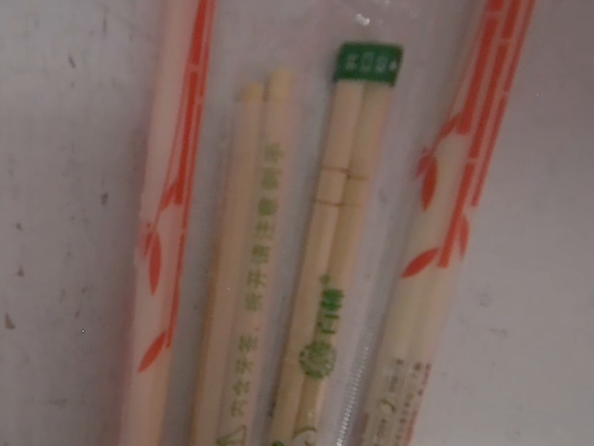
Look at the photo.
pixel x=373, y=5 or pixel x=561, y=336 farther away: Pixel x=561, y=336
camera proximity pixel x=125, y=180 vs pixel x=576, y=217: Pixel x=125, y=180
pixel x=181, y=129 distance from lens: 0.088 meters
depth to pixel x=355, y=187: 0.109 meters
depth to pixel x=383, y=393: 0.121 meters
